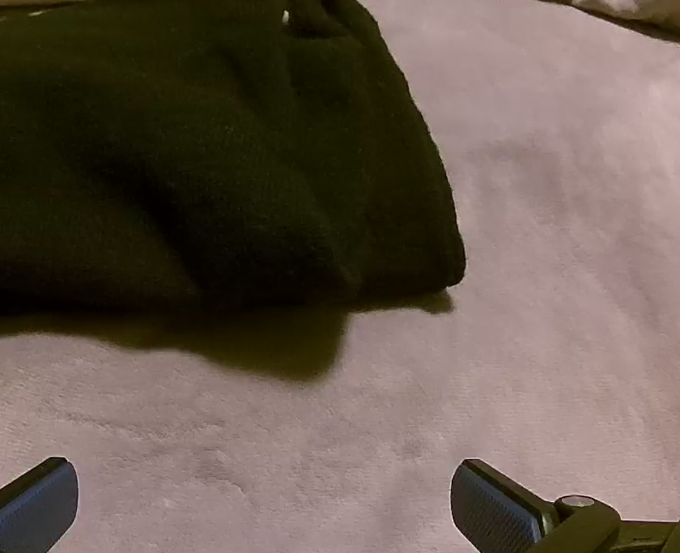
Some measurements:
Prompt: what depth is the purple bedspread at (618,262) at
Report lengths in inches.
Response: The camera is 13.2 inches from the purple bedspread at (618,262).

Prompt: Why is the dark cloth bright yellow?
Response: The cloth isn't bright yellow; it looks black or very dark green.

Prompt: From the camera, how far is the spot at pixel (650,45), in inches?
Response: It's 21.7 inches away.

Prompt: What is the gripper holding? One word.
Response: Nothing

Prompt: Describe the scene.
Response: A dark, folded piece of fabric lies on a soft, pale pinkish surface and casts a shadow below it. Two gripper fingers with dark, ridged pads show at the bottom of the view, spread apart and empty.

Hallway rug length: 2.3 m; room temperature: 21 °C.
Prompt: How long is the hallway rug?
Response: The hallway rug is 2.3 m long.

